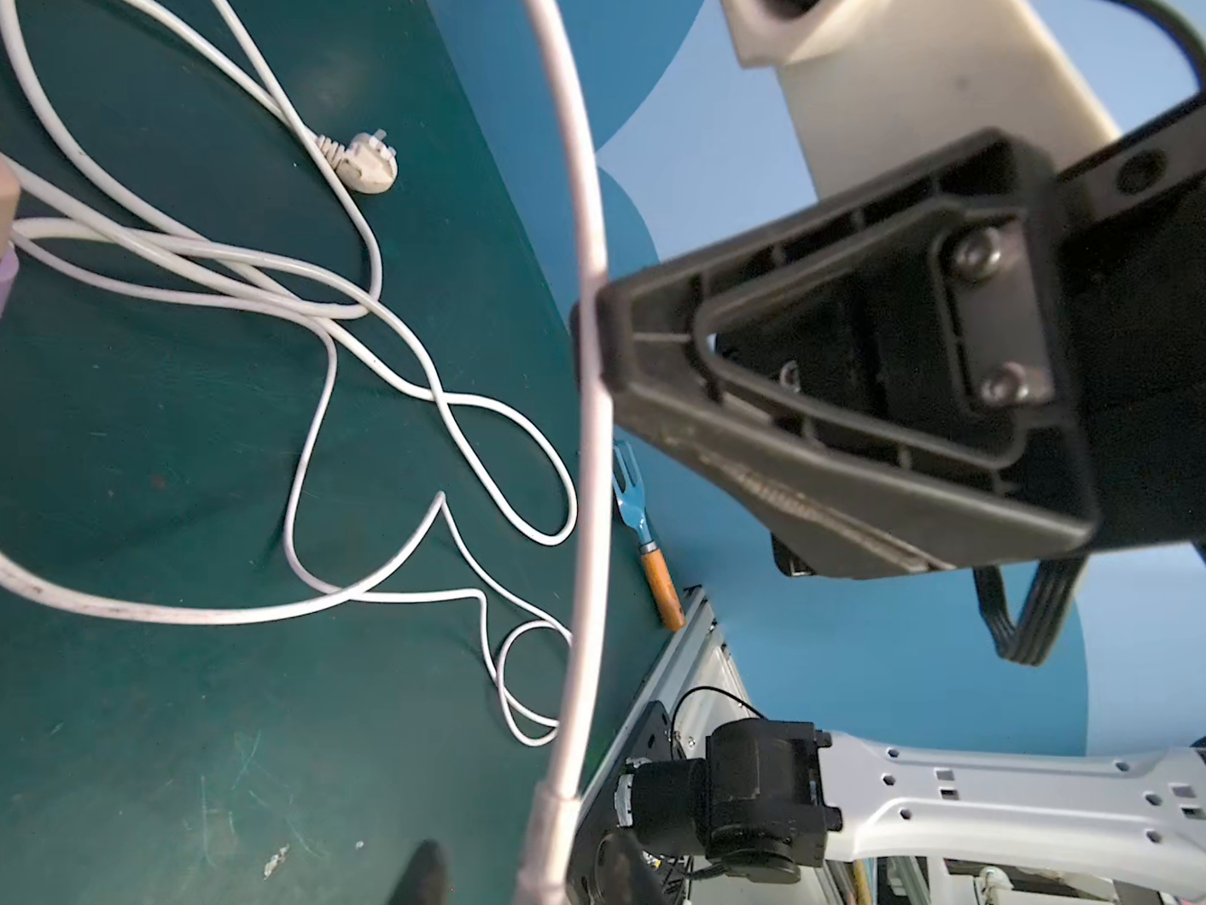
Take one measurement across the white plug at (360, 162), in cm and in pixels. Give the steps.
Physical span: about 4.4 cm
Opposite edges: (332, 166), (396, 159)
Span in the image = sqrt((396 - 332)^2 + (166 - 159)^2) = 64 px
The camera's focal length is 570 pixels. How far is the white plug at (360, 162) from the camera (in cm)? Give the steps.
Depth = focal length * physical span / span in the image = 570 * 4.4 / 64 = 39.2 cm
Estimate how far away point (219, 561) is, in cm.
26.0
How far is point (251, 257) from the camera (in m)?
0.304
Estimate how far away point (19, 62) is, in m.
0.242
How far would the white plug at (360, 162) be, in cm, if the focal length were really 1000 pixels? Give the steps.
Depth = focal length * physical span / span in the image = 1000 * 4.4 / 64 = 68.8 cm
